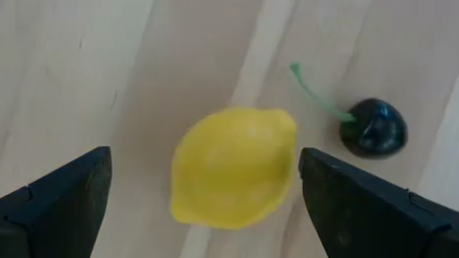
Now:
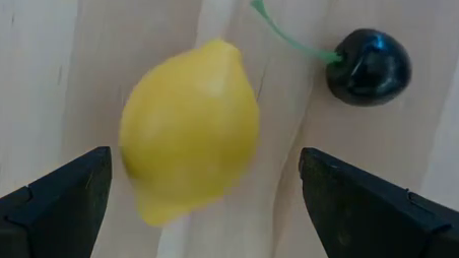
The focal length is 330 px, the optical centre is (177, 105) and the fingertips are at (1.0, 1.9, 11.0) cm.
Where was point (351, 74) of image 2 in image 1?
[363, 134]
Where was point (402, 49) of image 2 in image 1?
[401, 118]
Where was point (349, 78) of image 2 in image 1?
[361, 137]
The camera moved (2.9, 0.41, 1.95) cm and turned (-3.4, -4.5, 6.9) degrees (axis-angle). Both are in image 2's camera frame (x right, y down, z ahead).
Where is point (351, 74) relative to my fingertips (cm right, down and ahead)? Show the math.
In image 1: (363, 134)
Lens distortion: small
With the camera's turn undone = (363, 134) rotated by (3.4, 4.5, -6.9) degrees = (400, 90)
Shift in x = 400 - 351 = 49 px
Pixels from centre = 400 - 177 = 223 px
Depth = (focal length * move right - pixels from centre * move ahead) / shift = (330 * 2.9 - 223 * 1.95) / 49 = (957 - 434.85) / 49 = 522.15 / 49 = 10.7 cm
Right of the camera = (x - centre x) * depth / focal length = (351 - 177) * 10.7 / 330 = 5.6 cm
Down from the camera = (y - centre y) * depth / focal length = (74 - 105) * 10.7 / 330 = -1.0 cm
From the fingertips = (right, down, depth) - fingertips = (5.6, -1.0, 10.7) - (1.0, 1.9, 11.0) = (4.6, -2.9, -0.3) cm
Between the fingers? no
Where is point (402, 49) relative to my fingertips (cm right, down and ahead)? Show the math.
In image 1: (401, 118)
Lens distortion: small
With the camera's turn undone = (401, 118) rotated by (3.4, 4.5, -6.9) degrees = (440, 68)
Shift in x = 440 - 402 = 38 px
Pixels from centre = 440 - 177 = 263 px
Depth = (focal length * move right - pixels from centre * move ahead) / shift = (330 * 2.9 - 263 * 1.95) / 38 = (957 - 512.85) / 38 = 444.15 / 38 = 11.7 cm
Right of the camera = (x - centre x) * depth / focal length = (402 - 177) * 11.7 / 330 = 8.0 cm
Down from the camera = (y - centre y) * depth / focal length = (49 - 105) * 11.7 / 330 = -2.0 cm
From the fingertips = (right, down, depth) - fingertips = (8.0, -2.0, 11.7) - (1.0, 1.9, 11.0) = (7.0, -3.9, 0.7) cm
Between the fingers? no
